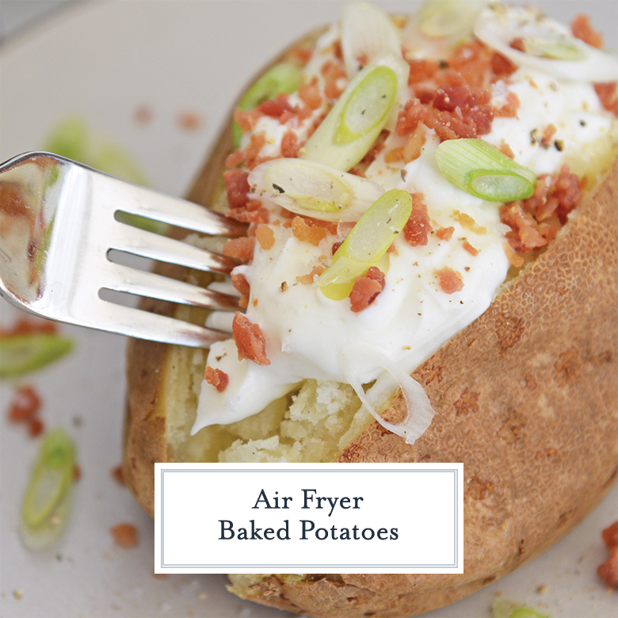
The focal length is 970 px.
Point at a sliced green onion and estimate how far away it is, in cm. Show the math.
Position in the image: (314, 188)
Endpoints: (249, 176), (373, 201)
Apparent size = sqrt((373 - 249)**2 + (201 - 176)**2) = 126 px
Real size ~ 2.0 cm
Depth = focal length * real size / apparent size = 970 * 2.0 / 126 = 15.4 cm
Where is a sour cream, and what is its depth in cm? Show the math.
Position in the image: (408, 269)
Endpoints: (192, 431), (592, 92)
Apparent size = sqrt((592 - 192)**2 + (431 - 92)**2) = 524 px
Real size ~ 8.4 cm
Depth = focal length * real size / apparent size = 970 * 8.4 / 524 = 15.5 cm
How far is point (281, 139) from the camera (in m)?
0.17
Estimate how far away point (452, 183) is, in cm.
15.6
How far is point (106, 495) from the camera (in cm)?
19.8
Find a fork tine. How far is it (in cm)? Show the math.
Position in the image: (151, 326)
Endpoints: (93, 313), (227, 338)
Apparent size = sqrt((227 - 93)**2 + (338 - 313)**2) = 136 px
Real size ~ 2.4 cm
Depth = focal length * real size / apparent size = 970 * 2.4 / 136 = 17.1 cm
